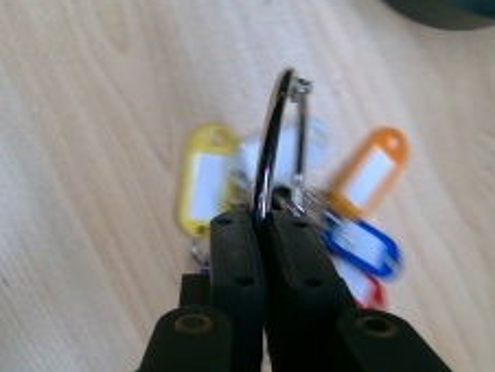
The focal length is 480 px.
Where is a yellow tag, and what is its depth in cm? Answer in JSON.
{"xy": [206, 187], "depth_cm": 20.1}
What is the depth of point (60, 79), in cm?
18.0
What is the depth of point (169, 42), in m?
0.186
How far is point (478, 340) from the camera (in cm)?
26.9
